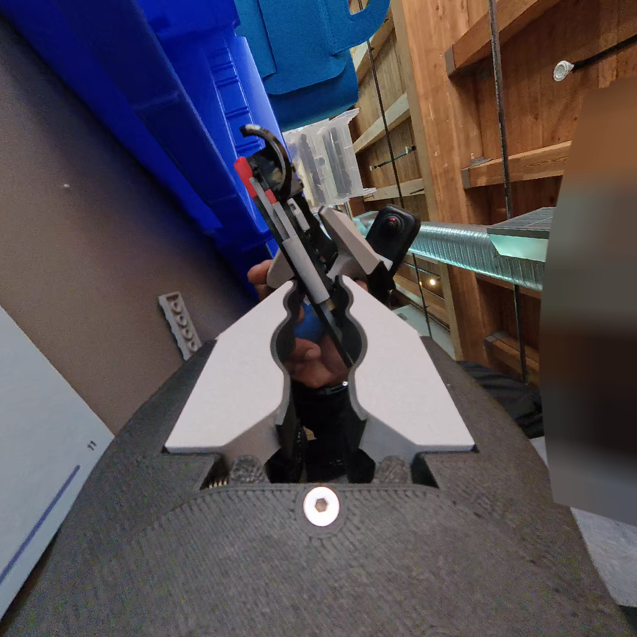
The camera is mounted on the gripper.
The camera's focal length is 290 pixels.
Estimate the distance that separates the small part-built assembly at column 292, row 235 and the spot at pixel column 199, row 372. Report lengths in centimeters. 7.2 centimetres
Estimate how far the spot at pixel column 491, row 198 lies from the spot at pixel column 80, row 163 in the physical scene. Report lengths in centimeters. 444.1 centimetres
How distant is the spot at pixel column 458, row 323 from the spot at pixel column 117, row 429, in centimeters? 467.2 centimetres
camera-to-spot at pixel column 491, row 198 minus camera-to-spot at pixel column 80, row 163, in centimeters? 349.6 centimetres
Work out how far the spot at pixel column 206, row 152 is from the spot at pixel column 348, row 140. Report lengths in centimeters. 170.0 centimetres
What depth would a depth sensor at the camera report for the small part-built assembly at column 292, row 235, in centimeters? 12.7 centimetres
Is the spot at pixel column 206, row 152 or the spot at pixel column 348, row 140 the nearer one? the spot at pixel column 206, row 152
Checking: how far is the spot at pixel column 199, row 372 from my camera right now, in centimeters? 8.3 centimetres
